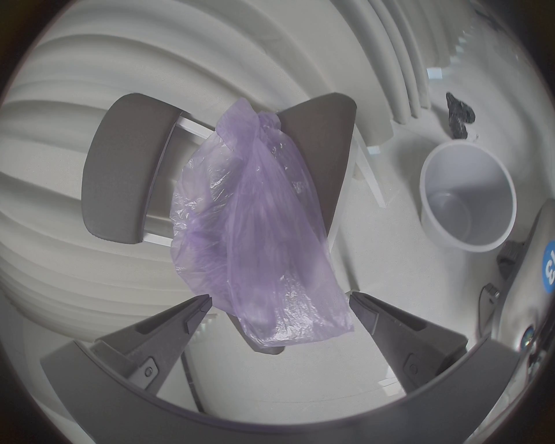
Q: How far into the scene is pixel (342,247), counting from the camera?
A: roughly 54.8 cm
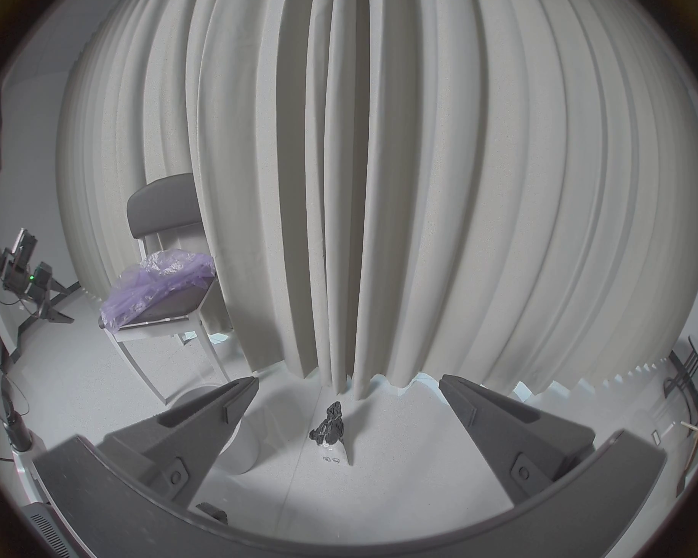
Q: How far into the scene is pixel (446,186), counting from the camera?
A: roughly 36.8 cm
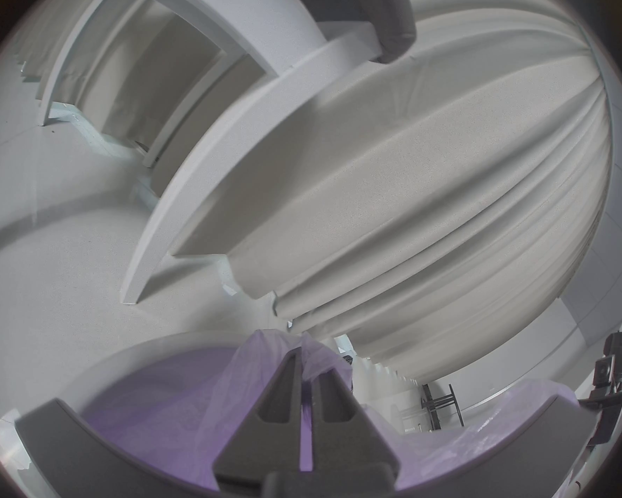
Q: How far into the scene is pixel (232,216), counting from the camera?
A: roughly 33.9 cm
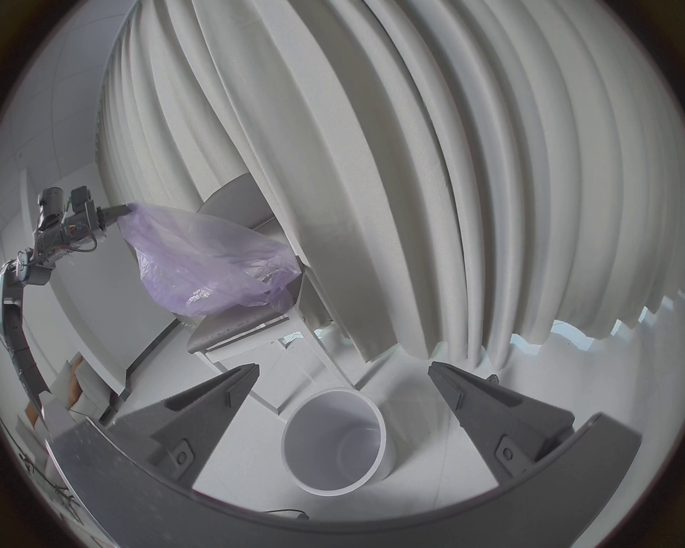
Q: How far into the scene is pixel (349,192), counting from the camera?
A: roughly 41.7 cm
